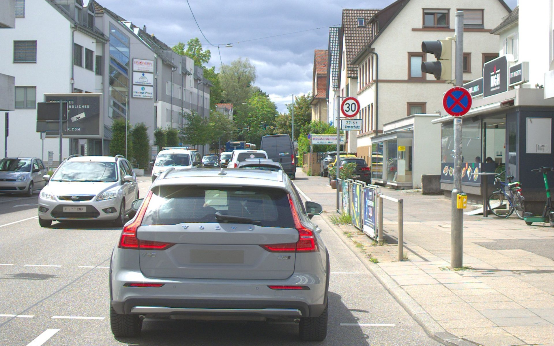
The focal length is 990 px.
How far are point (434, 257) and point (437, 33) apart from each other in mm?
42692

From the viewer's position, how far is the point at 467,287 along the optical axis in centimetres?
1183

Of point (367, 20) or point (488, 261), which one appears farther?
point (367, 20)

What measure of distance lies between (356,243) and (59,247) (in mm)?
5350

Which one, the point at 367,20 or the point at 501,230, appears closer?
the point at 501,230

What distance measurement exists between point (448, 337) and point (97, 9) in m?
69.0

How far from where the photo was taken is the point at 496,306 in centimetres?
1039

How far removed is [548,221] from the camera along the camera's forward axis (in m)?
21.1

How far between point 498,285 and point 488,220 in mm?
12017

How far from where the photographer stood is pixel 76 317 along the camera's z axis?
31.7 feet

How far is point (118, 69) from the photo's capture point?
79.5m

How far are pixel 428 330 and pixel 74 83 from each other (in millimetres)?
63015

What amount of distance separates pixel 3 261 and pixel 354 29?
63.3 meters

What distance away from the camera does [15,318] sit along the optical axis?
9.50 metres

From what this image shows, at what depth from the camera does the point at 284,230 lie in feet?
24.9

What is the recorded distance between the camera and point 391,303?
11035mm

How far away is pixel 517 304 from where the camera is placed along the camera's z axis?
413 inches

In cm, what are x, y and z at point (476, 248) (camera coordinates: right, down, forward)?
(337, 132, 1652)

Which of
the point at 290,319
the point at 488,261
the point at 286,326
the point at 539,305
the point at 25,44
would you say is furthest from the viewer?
the point at 25,44

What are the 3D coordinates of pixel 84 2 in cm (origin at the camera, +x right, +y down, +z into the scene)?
(-1374, -1196, 7136)

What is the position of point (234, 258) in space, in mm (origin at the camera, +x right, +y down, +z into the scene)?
(-314, 677, 7583)

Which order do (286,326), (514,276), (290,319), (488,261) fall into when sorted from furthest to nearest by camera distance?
(488,261), (514,276), (286,326), (290,319)

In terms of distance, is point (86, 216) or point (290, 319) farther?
point (86, 216)
